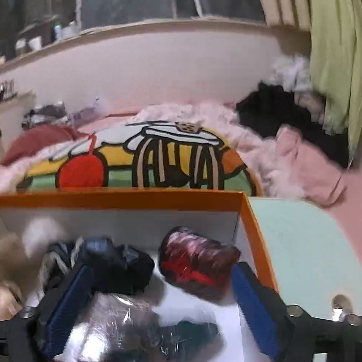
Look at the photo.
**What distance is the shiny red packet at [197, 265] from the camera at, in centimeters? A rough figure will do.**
17 centimeters.

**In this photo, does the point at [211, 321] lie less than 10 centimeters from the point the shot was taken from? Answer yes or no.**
No.

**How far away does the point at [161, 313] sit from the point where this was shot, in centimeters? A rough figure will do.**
17 centimeters.

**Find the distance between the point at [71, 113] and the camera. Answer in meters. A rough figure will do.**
1.42 meters.

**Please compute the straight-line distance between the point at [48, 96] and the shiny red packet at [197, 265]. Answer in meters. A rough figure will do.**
1.66 meters.

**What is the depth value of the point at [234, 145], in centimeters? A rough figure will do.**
68 centimeters.

